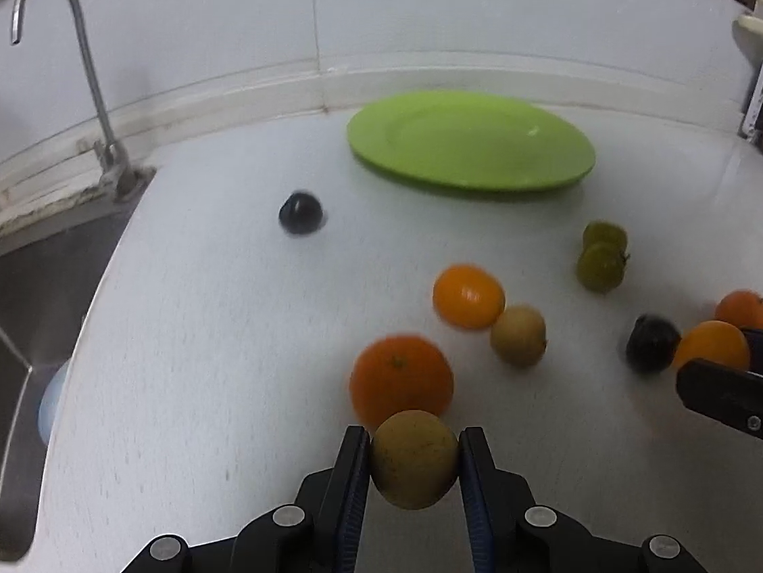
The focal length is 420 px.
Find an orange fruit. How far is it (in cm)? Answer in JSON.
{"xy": [401, 373], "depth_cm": 15.1}
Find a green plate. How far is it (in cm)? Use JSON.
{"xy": [442, 138], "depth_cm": 35.0}
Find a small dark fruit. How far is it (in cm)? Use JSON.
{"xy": [653, 342], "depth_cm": 17.6}
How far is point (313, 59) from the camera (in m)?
0.377
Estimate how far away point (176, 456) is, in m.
0.158
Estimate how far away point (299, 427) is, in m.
0.171
